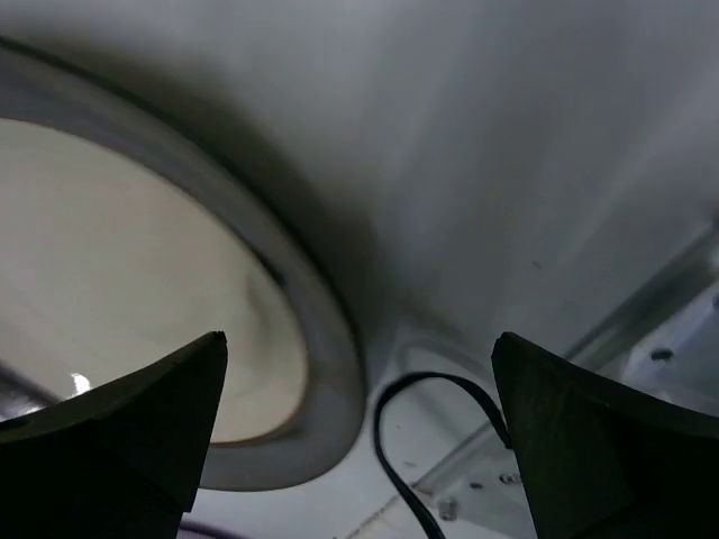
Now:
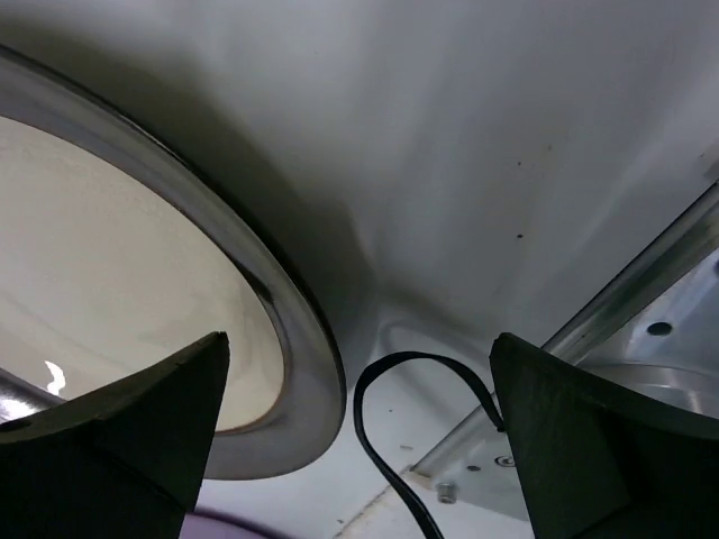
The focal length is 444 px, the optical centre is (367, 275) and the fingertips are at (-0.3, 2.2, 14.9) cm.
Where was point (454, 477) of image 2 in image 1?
[456, 494]
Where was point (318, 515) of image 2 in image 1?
[316, 532]
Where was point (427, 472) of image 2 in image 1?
[429, 489]
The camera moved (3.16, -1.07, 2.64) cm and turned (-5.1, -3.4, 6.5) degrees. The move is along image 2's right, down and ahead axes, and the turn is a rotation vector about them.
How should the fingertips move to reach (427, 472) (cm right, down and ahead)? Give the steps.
Same point in image 1: (429, 489)
Lens distortion: small
Without the rotation = (429, 489) rotated by (5.1, 3.4, -6.5) degrees = (474, 435)
Disparity in x = 474 − 427 = 47 px
Pixels from centre = 474 − 367 = 107 px
Depth = (focal length × move right − pixels from centre × move ahead) / disparity = (444 × 3.16 − 107 × 2.64) / 47 = (1403.04 − 282.48) / 47 = 1120.56 / 47 = 23.8 cm
Right of the camera = (x − centre x) × depth / focal length = (427 − 367) × 23.8 / 444 = 3.2 cm
Down from the camera = (y − centre y) × depth / focal length = (472 − 275) × 23.8 / 444 = 10.6 cm
Offset = (right, down, depth) − fingertips = (3.2, 10.6, 23.8) − (-0.3, 2.2, 14.9) = (3.5, 8.4, 8.9) cm
Is that point where the fingertips would close? no
